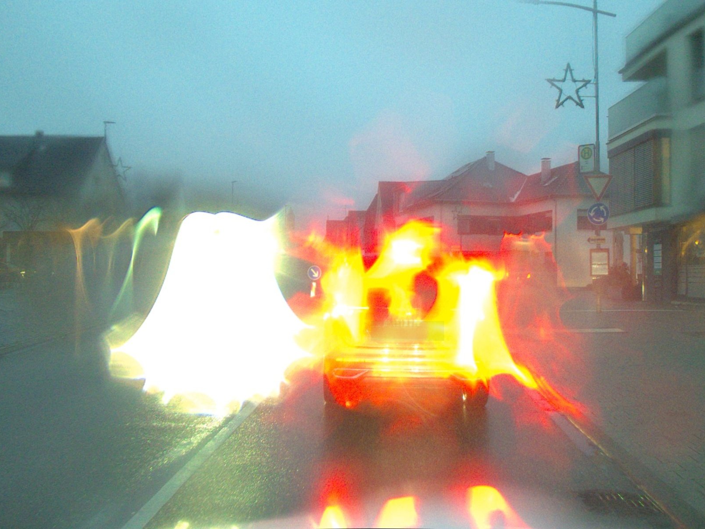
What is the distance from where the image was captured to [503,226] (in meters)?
67.0

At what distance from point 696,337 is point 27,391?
1102 centimetres

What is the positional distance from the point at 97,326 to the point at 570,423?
11.6 m

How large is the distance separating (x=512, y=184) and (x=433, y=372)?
65587mm

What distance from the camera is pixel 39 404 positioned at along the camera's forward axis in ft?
24.7

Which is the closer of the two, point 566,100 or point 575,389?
point 575,389

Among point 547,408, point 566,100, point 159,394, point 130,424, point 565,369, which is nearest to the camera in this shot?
point 130,424

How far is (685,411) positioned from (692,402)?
38 centimetres

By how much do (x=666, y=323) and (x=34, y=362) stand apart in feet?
40.5

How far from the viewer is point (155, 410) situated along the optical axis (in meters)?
7.34

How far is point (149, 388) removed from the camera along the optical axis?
8.55 meters

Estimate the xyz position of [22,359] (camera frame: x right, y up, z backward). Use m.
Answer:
(-4.77, -1.31, -10.44)

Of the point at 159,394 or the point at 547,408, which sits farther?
the point at 159,394

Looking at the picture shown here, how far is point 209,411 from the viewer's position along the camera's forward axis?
7.40 m

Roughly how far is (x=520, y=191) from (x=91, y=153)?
40246mm

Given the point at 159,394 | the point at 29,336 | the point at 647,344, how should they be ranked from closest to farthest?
the point at 159,394, the point at 647,344, the point at 29,336

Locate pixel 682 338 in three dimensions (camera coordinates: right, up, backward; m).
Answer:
(5.87, -1.26, -12.53)

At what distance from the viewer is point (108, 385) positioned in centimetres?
870

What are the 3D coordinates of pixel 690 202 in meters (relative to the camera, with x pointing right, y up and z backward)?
(11.75, 2.07, -24.38)

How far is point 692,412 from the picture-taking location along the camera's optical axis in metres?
7.16

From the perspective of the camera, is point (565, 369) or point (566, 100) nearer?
point (565, 369)

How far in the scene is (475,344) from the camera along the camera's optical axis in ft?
23.2

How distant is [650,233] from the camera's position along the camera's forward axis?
27.6 metres
